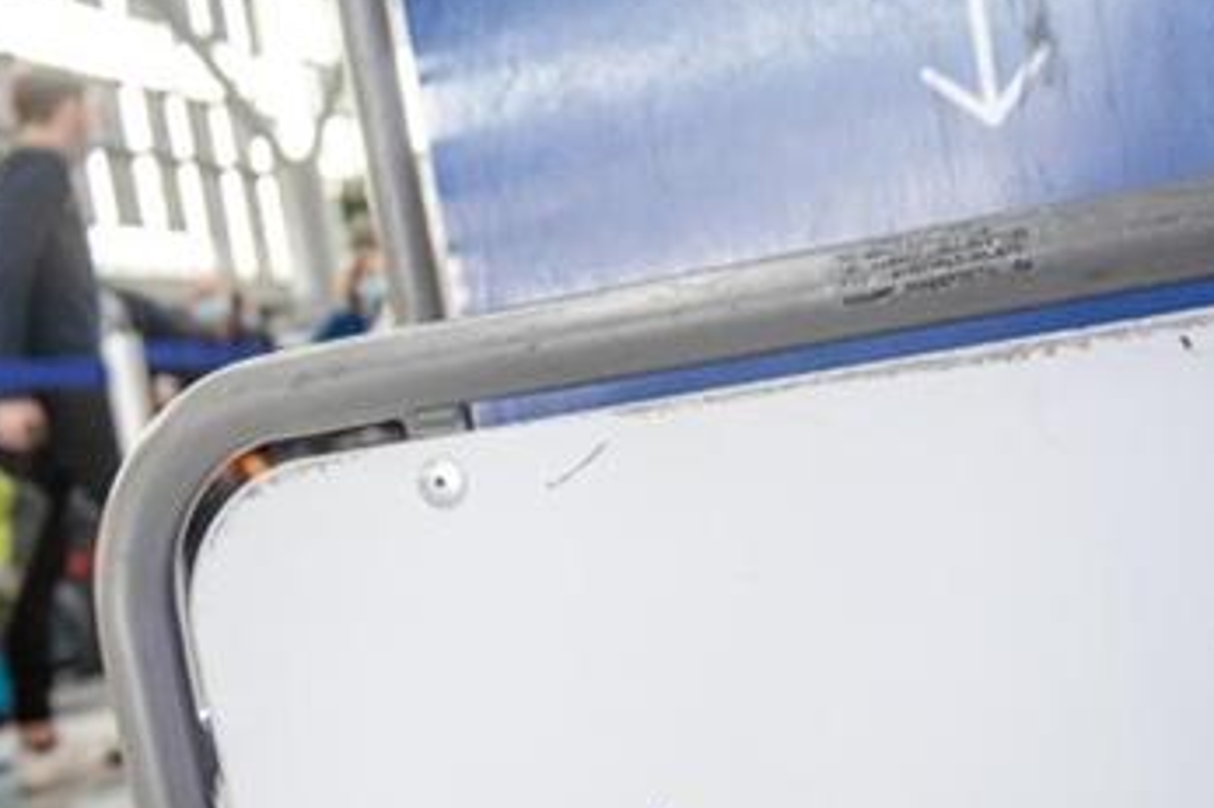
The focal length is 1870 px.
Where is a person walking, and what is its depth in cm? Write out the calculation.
Pixel: (61, 421)
Edge pixels: (40, 71), (47, 785)
Size in pixels = sqrt((47 - 40)^2 + (785 - 71)^2) = 714 px
Actual size: about 163.3 cm
Depth = focal length * actual size / size in pixels = 1870 * 163.3 / 714 = 427.7 cm
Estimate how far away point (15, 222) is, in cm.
420.5
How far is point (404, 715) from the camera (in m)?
1.421
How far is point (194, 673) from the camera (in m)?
1.437
